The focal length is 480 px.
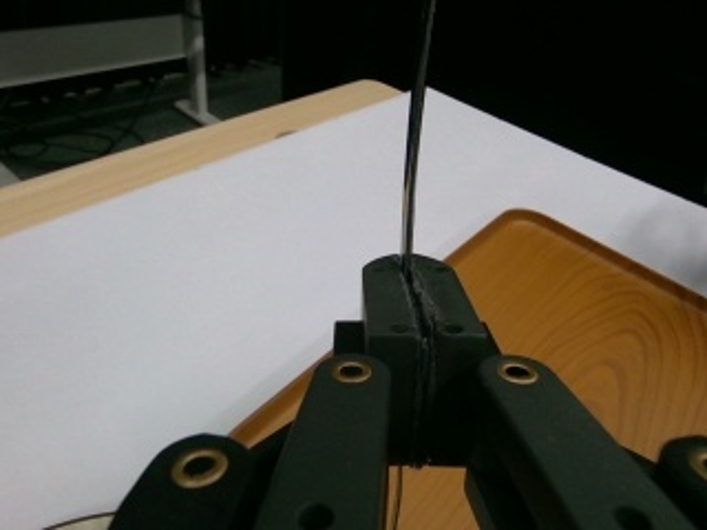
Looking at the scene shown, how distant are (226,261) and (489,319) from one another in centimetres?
20.4

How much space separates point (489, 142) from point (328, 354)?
0.404 m

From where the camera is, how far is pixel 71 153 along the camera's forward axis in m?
1.639

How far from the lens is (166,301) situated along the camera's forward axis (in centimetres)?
33.2

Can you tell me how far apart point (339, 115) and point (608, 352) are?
1.436ft

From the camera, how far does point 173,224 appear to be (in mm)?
394

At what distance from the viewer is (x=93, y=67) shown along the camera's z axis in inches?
63.93

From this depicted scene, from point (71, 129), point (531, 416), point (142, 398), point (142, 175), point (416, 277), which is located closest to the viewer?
point (531, 416)

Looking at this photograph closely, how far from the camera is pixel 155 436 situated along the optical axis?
0.853 ft

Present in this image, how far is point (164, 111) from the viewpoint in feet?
6.392

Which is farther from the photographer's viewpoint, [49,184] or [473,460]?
[49,184]

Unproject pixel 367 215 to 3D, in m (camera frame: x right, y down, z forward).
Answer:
(0.013, -0.046, 0.442)

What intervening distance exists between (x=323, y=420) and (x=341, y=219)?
37.6 cm

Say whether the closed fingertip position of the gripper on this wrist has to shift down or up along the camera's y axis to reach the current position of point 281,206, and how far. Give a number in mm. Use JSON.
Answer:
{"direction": "up", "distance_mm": 60}

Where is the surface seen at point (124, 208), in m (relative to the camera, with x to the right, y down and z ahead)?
(-0.189, -0.047, 0.399)

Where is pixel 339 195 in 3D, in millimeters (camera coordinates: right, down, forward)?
(-14, -67, 460)

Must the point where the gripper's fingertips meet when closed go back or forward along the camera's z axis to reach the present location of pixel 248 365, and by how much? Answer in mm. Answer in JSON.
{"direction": "forward", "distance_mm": 189}

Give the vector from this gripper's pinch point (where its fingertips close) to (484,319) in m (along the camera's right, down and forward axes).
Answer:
(0.086, 0.033, 0.242)

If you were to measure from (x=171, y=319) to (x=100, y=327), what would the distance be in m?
0.043

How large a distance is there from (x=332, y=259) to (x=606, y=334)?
0.220 meters

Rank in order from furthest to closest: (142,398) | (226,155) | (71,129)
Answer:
(71,129), (226,155), (142,398)

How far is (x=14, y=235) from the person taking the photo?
36.0cm

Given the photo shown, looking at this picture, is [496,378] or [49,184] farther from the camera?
[49,184]

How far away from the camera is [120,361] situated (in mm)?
291

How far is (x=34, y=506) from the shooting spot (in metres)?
0.227

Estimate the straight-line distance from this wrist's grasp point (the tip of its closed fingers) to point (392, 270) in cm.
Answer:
0.8

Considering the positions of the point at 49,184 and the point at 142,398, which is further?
the point at 49,184
